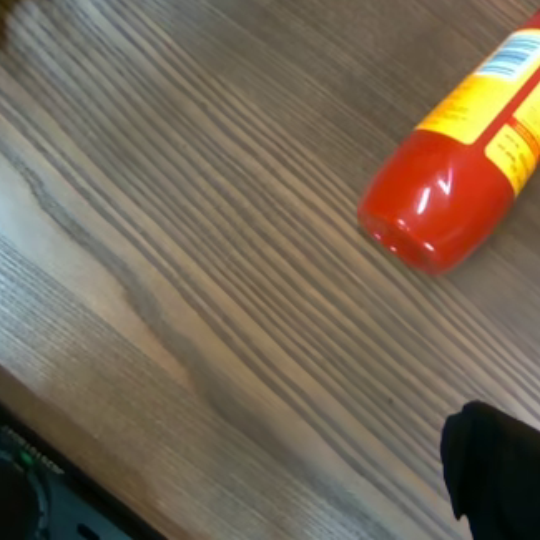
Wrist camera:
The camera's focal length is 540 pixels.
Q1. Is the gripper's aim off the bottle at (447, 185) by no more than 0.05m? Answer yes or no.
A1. no

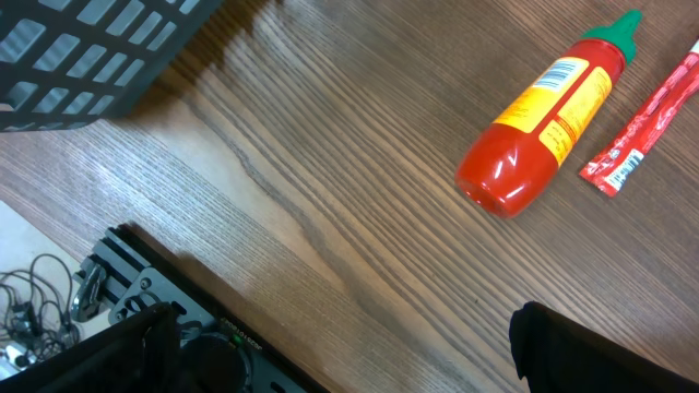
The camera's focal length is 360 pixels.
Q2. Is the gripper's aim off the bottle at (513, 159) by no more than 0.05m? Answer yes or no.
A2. no

